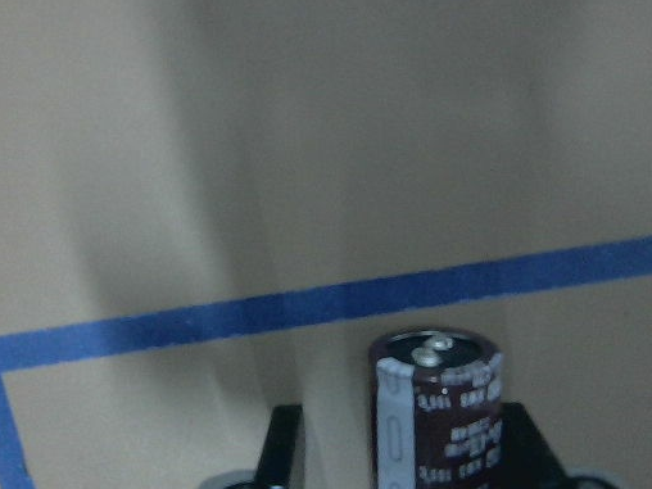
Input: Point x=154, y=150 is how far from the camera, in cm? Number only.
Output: 14.7
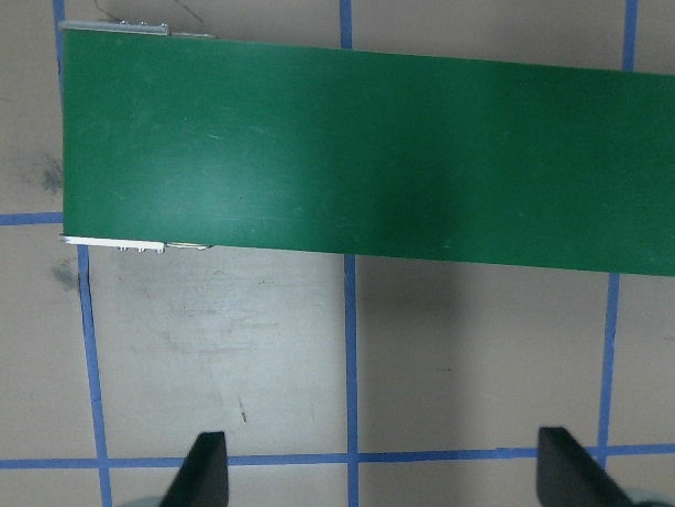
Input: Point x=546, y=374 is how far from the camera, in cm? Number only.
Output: 47.8
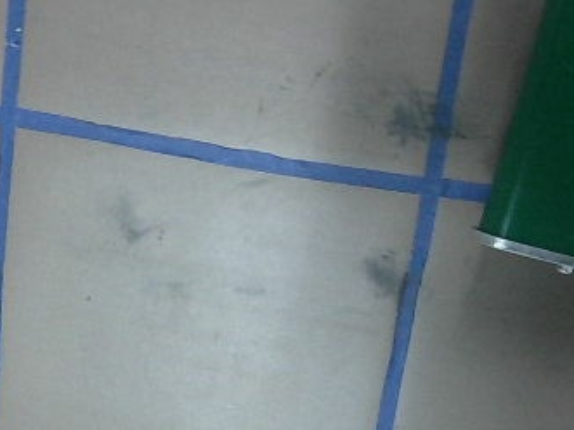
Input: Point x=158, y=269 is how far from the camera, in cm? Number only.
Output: 46.6
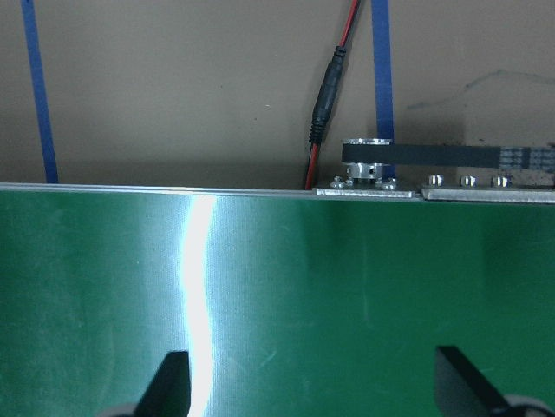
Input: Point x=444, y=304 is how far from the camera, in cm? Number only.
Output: 19.3
